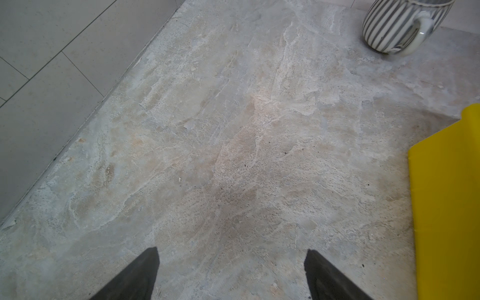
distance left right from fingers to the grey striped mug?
About 25.3 centimeters to the right.
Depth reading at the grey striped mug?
25.2 centimeters, roughly.
